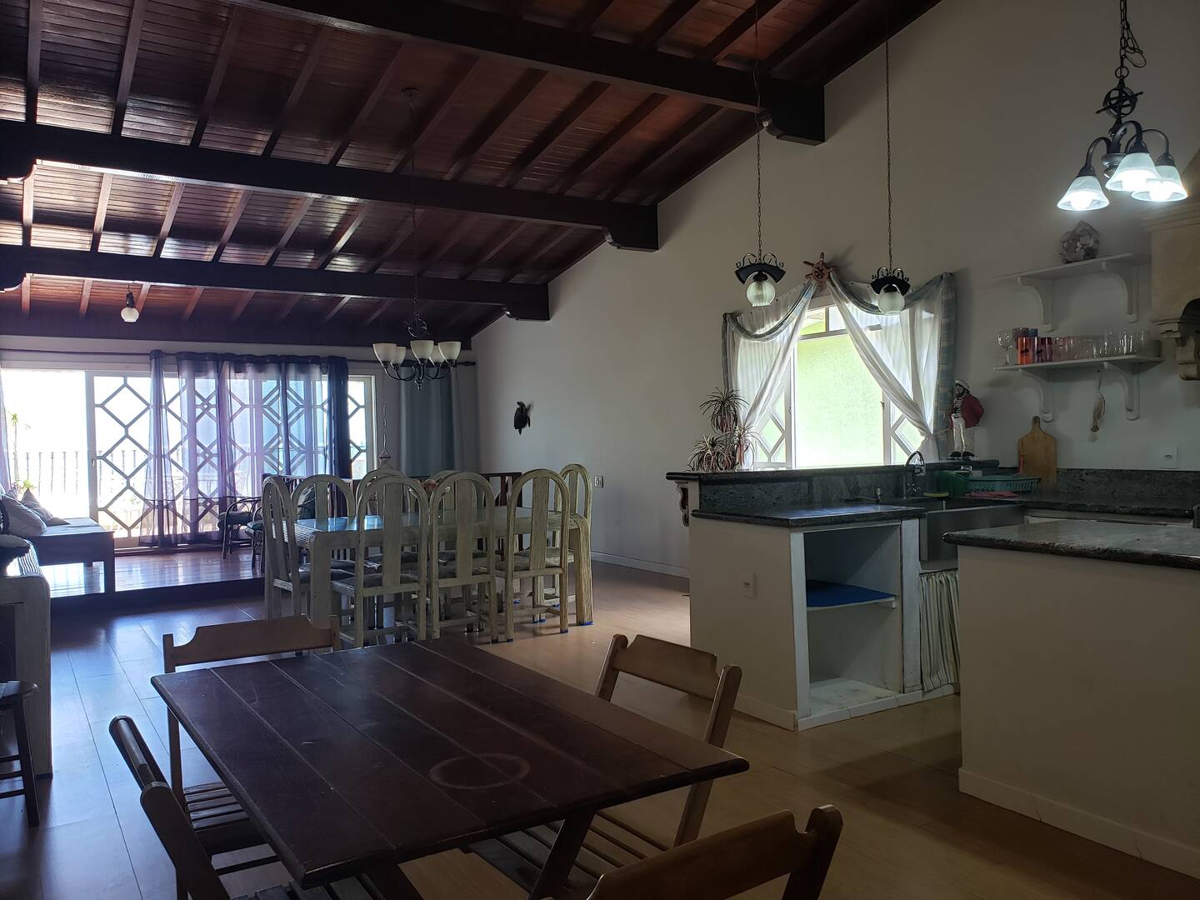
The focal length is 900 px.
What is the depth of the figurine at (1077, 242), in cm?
478.4
